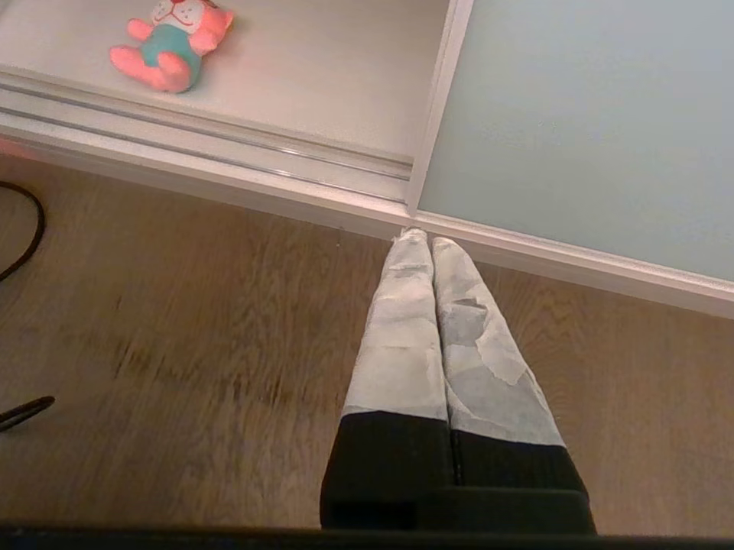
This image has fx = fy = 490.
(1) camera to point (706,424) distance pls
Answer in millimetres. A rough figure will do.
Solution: Close to 678 millimetres.
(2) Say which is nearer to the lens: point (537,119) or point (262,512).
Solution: point (537,119)
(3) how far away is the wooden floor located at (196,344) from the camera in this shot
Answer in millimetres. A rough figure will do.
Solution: Roughly 676 millimetres.
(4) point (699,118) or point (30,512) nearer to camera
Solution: I'd say point (699,118).
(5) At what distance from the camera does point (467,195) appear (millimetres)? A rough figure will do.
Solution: Estimated at 621 millimetres.
